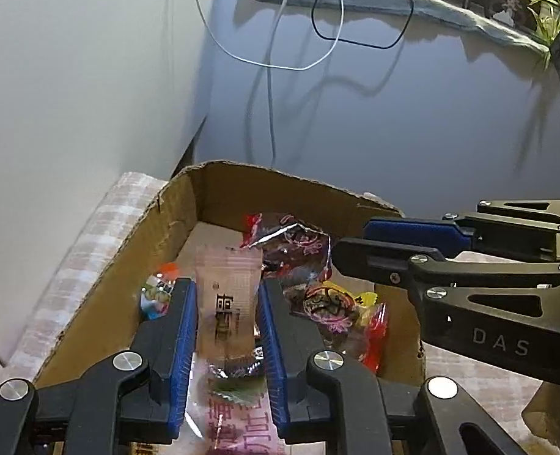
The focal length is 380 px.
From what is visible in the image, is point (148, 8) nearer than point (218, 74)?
Yes

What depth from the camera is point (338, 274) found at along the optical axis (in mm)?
296

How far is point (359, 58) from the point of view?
634 millimetres

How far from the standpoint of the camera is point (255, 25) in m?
0.605

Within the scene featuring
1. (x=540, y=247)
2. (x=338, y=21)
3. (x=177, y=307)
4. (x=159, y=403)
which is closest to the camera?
(x=159, y=403)

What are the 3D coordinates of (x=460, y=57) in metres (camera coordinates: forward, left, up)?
(0.605, -0.354, 0.308)

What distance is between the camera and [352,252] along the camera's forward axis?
0.566 feet

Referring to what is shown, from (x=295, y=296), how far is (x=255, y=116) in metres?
0.562

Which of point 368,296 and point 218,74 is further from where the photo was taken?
point 218,74

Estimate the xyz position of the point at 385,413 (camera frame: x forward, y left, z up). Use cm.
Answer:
(6.7, -2.2, -3.7)

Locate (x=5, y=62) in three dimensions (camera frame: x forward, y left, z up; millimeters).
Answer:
(143, 141, 84)

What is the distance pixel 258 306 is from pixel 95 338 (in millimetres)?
113

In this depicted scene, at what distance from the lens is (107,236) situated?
278 mm

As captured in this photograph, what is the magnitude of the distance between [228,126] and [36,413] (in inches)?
28.93

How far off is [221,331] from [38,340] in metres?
0.168

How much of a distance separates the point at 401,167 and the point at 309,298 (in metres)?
0.612

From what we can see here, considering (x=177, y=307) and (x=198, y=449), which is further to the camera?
(x=198, y=449)

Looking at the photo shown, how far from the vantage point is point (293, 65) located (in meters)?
0.653

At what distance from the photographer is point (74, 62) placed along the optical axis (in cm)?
21.3

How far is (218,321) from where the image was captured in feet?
0.385

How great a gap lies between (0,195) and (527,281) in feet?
0.834

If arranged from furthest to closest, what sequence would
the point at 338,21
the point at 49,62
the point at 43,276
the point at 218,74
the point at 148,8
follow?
the point at 218,74
the point at 338,21
the point at 148,8
the point at 43,276
the point at 49,62

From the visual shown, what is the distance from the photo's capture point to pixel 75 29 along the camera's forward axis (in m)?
0.200
